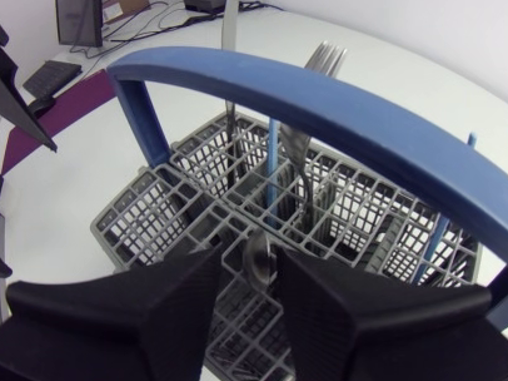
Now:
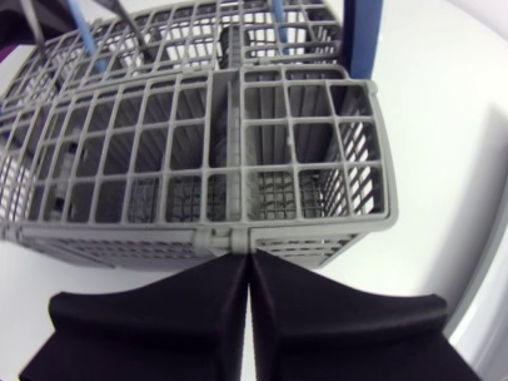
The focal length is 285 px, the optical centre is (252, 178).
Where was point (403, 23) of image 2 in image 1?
[486, 149]
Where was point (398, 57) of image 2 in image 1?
hidden
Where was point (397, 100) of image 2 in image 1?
hidden
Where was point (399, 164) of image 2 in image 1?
hidden
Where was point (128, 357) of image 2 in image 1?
on the gripper
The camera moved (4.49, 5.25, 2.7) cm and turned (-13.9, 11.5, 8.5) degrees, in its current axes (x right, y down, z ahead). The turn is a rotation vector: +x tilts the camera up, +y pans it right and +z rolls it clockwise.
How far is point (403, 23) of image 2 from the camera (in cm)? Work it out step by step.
In image 1: (486, 149)
Lens distortion: too large to triangulate
Estimated depth ≈ 32.2 cm
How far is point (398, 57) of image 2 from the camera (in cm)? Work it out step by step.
In image 1: hidden, so can't triangulate
Estimated depth ≈ 28.8 cm
